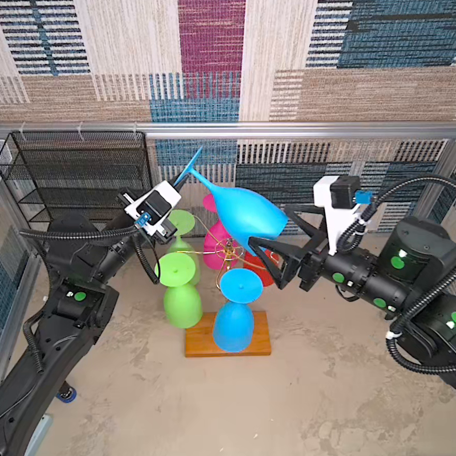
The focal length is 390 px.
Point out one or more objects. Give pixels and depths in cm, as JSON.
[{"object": "wooden rack base", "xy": [197, 345], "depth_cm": 96.9}]
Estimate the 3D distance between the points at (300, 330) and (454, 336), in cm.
59.6
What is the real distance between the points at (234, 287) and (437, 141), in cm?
74.4
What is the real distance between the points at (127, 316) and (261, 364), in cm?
37.5
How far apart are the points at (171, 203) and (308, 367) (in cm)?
63.2
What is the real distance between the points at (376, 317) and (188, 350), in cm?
50.5
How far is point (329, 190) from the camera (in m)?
0.456
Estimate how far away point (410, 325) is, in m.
0.444
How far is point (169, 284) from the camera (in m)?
0.701
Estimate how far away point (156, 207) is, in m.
0.552
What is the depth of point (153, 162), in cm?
105.7
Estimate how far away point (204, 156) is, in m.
1.053
